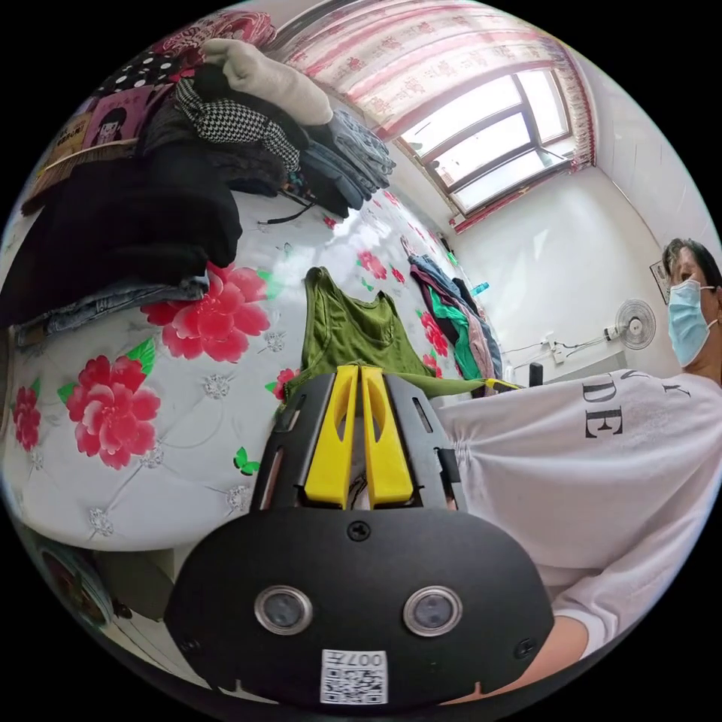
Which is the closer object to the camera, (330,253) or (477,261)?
(330,253)

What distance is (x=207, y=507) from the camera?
0.17 meters

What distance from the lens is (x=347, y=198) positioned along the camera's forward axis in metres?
0.56

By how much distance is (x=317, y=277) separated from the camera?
1.413 feet

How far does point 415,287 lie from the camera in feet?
2.83

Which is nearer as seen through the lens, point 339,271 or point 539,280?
point 339,271

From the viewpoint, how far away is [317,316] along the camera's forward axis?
39.6 cm

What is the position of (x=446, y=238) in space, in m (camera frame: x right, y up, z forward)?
(1.075, 1.661, 2.329)

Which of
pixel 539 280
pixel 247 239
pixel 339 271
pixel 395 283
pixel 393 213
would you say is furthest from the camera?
pixel 539 280

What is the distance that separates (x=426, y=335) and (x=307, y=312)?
483 millimetres

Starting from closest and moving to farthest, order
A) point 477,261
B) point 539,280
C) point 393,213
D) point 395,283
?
point 395,283, point 393,213, point 539,280, point 477,261

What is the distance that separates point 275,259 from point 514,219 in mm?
2767

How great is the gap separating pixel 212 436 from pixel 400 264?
2.949 ft

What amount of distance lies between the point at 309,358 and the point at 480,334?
0.80m

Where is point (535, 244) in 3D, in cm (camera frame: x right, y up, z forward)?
(188.9, 134.5, 161.0)

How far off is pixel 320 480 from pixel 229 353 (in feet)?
0.87

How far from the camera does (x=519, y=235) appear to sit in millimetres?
1711

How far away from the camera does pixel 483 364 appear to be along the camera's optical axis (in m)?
0.85

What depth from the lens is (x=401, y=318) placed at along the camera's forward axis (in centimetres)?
65.0

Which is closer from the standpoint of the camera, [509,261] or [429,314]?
[429,314]

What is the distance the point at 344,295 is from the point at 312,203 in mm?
389

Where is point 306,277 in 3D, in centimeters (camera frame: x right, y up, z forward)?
(-12.1, 19.0, 41.6)

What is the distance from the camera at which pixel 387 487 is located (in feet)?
0.20
